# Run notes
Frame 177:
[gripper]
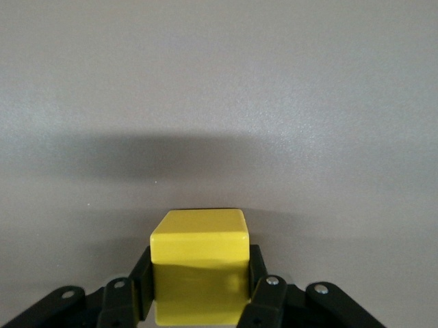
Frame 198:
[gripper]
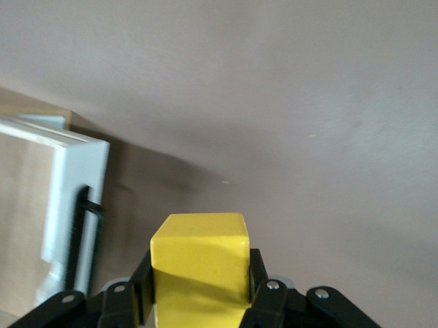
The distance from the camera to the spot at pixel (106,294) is 109 millimeters.
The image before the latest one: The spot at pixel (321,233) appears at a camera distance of 188 millimeters.
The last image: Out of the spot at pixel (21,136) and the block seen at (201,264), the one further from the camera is the spot at pixel (21,136).
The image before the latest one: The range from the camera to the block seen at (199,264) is 138 millimeters.
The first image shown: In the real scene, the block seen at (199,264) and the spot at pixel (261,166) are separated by 80 millimeters, point to point.
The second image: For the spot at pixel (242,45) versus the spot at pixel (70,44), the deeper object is the spot at pixel (70,44).
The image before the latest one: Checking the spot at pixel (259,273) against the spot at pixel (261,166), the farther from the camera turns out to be the spot at pixel (261,166).
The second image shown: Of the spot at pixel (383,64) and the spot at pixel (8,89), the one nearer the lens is the spot at pixel (383,64).
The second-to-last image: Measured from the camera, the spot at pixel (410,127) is 184 millimeters away.
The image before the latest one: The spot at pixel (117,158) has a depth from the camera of 187 millimeters.
